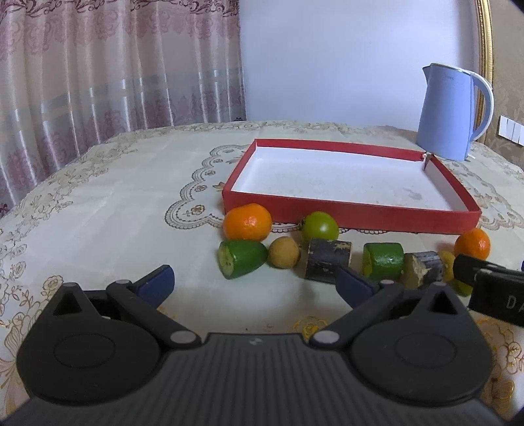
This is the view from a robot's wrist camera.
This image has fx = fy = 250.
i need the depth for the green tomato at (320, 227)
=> approximately 20.6 centimeters
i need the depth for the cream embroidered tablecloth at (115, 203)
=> approximately 30.3 centimeters
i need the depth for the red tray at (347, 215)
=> approximately 23.1 centimeters
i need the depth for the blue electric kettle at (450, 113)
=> approximately 39.9 centimeters
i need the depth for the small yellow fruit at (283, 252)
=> approximately 19.1 centimeters
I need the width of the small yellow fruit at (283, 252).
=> approximately 2.6 centimeters
